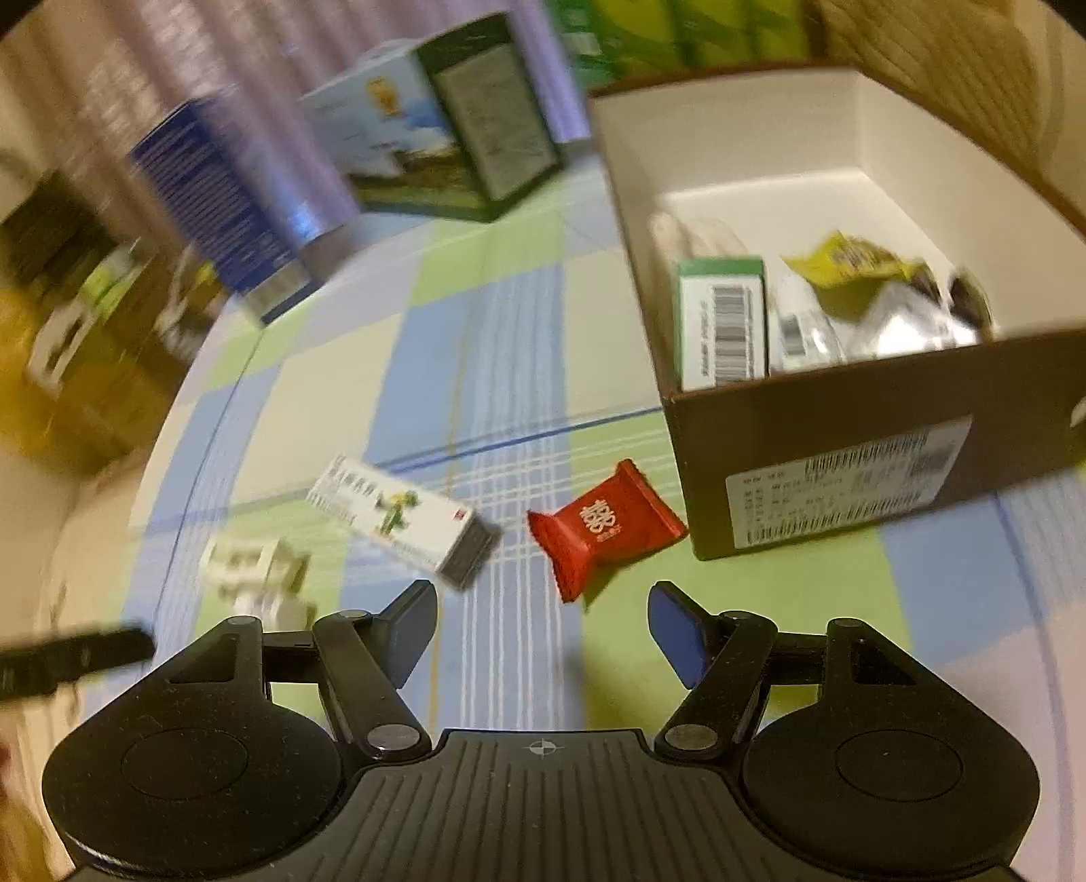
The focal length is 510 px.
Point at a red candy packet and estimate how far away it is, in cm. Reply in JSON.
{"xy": [620, 522], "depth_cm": 23.0}
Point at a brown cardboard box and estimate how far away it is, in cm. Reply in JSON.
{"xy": [793, 154], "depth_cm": 34.6}
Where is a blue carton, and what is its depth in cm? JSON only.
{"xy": [209, 173], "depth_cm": 36.7}
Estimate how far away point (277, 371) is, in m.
0.454
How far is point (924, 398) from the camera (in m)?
0.128
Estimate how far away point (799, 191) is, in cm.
35.2
